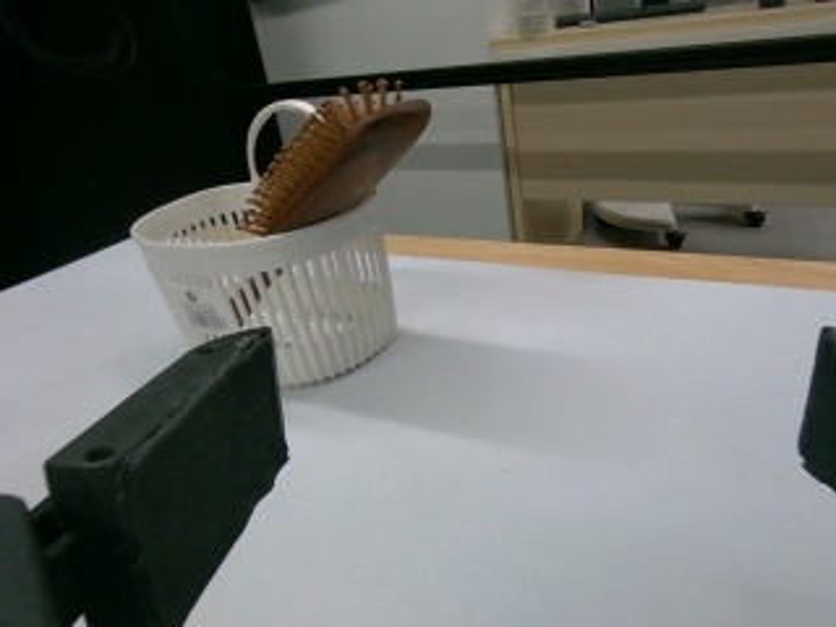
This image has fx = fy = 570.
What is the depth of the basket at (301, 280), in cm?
33.4
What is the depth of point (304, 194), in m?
0.290
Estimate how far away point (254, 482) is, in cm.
8.5
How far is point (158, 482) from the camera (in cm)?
6.4
